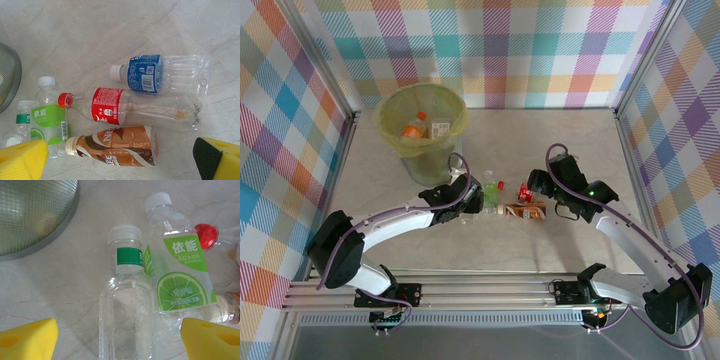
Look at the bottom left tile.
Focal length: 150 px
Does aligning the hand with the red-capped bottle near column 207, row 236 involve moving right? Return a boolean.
true
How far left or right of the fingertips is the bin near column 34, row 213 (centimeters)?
8.2 cm to the left
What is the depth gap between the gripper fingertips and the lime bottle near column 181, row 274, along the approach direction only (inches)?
2.3 in
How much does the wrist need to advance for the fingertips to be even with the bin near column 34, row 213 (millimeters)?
85 mm
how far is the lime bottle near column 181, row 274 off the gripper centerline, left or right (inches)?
2.4 in to the right
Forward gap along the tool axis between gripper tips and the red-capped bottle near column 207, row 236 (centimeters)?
10.0 cm
